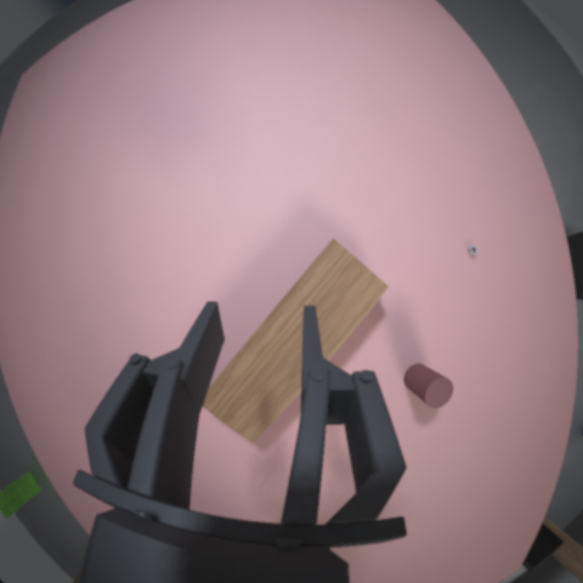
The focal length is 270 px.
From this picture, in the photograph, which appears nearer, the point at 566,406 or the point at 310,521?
the point at 310,521

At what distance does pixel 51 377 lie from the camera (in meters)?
0.233

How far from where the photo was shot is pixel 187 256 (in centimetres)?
23.1

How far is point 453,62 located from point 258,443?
55.3cm

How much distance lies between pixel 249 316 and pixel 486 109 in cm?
40.2

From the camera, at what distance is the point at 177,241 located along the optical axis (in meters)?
0.231

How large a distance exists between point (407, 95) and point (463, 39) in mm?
242

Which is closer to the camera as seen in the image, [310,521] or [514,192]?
[310,521]

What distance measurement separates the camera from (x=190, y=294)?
0.232m

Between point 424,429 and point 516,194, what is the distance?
1.001 ft

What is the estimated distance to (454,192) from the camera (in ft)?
0.757

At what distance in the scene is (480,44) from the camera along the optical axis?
3.468 ft

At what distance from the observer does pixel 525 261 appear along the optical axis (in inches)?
9.13

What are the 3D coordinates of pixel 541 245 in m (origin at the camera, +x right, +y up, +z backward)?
(0.323, 0.058, -0.232)

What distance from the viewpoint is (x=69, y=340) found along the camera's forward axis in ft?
0.762

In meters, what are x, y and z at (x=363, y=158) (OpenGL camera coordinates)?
(0.069, 0.130, -0.230)

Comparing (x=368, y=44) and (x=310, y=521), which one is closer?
(x=310, y=521)
